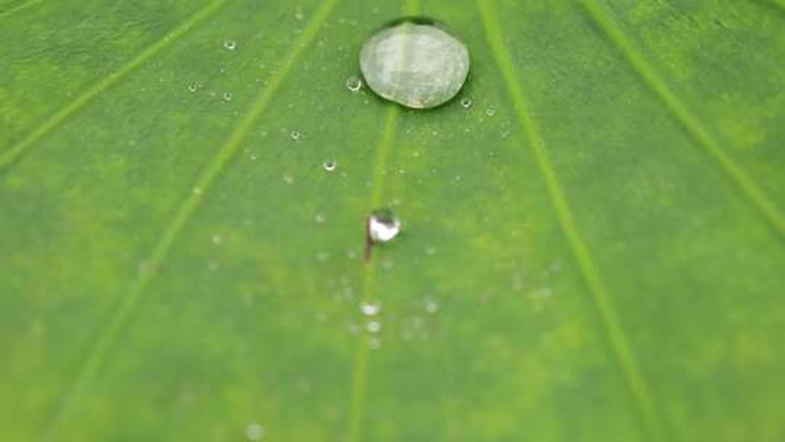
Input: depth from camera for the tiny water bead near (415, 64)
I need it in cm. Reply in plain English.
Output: The distance from the camera to the tiny water bead near (415, 64) is 14.8 centimeters.
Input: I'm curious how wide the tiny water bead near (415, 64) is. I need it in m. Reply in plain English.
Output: The real-world width of the tiny water bead near (415, 64) is close to 0.011 meters.
